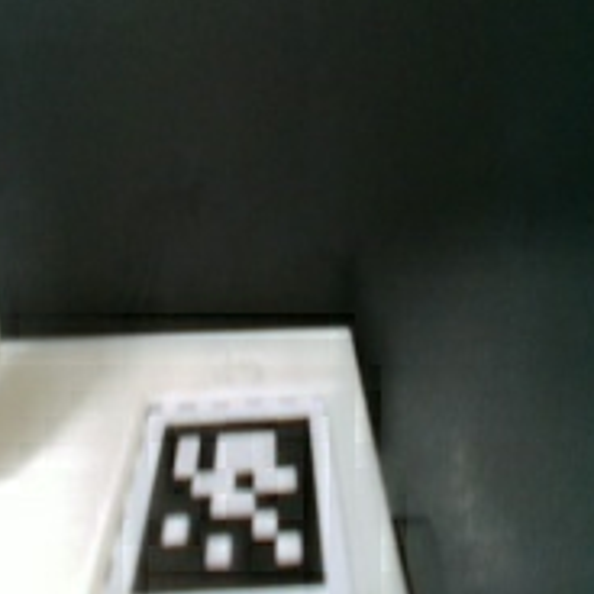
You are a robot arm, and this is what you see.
Depth of pixel (508,95) from the viewer? Tell me briefly. Close to 8.4 centimeters.
Need to know the nearer one: pixel (379,356) or pixel (288,489). Answer in a sentence. Pixel (288,489) is closer.
Hey, which is nearer the camera, pixel (4,508) or pixel (179,140)? Tell me briefly. Pixel (4,508), it seems.
Say the depth of pixel (492,159). Tell me briefly. Estimated at 8.6 centimeters.
If you stretched a string from pixel (524,27) straight to pixel (492,159), how long would it be? Tell me briefly. Close to 1.2 centimeters.
What's the depth of pixel (524,27) in this frame? Tell me briefly. Depth: 8.2 centimeters.
